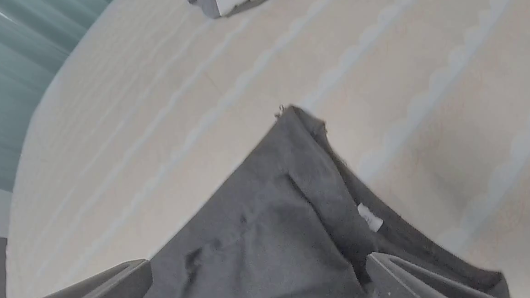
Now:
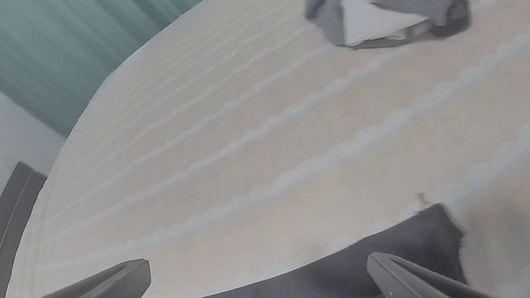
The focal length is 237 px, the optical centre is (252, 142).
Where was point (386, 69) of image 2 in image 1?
[253, 25]
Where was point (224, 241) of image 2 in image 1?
[161, 200]
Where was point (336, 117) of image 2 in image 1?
[220, 74]
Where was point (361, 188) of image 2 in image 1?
[245, 119]
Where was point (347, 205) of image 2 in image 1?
[238, 134]
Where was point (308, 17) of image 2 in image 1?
[191, 1]
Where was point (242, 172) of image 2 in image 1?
[161, 143]
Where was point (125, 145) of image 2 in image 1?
[67, 166]
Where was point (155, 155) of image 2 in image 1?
[94, 162]
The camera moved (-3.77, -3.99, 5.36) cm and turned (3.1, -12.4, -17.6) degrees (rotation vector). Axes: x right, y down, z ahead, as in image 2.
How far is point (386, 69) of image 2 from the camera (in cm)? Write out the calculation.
Match in image 1: (253, 25)
Lens distortion: too large to triangulate
Depth by eye ≈ 22.1 cm
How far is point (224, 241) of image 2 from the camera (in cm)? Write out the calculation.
Match in image 1: (161, 200)
Lens distortion: too large to triangulate
Depth by eye ≈ 21.4 cm
